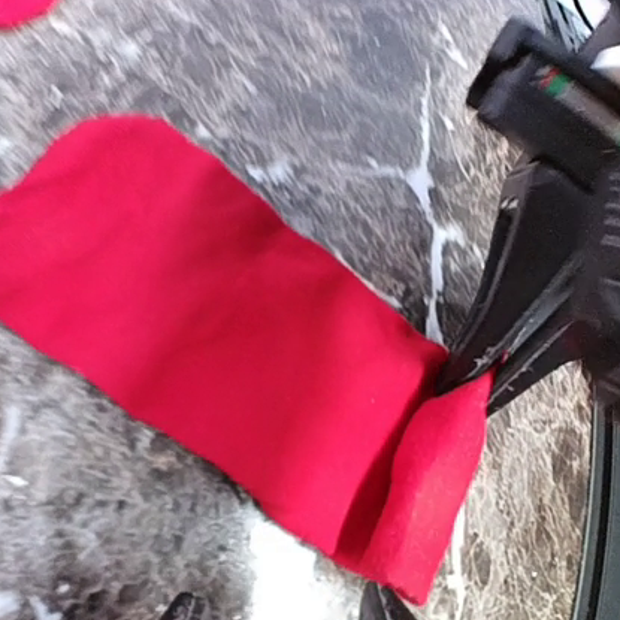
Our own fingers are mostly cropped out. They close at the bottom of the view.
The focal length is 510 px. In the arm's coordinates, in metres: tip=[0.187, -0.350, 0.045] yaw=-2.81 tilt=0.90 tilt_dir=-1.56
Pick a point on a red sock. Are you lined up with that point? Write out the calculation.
Red sock: at (129, 259)
Going straight down, the gripper lands at: (232, 594)
Gap right in the image ≈ -0.034 m
Gap up in the image ≈ 0.089 m
Image right, in the arm's axes = (cos(yaw), sin(yaw)) = (cos(-2.81), sin(-2.81)) = (-0.946, -0.326)
Image up, in the arm's axes = (-sin(yaw), cos(yaw)) = (0.326, -0.946)
Move = gap right × image right + gap up × image up = -0.034 × (-0.946, -0.326) + 0.089 × (0.326, -0.946) = (0.061, -0.073) m
Goal = tip + move = (0.187, -0.350) + (0.061, -0.073) = (0.248, -0.423) m
Length of the move = √(0.061² + (-0.073)²) = 0.095 m
Lined up (within 0.02 m)? 0.095 ≥ 0.02, so no
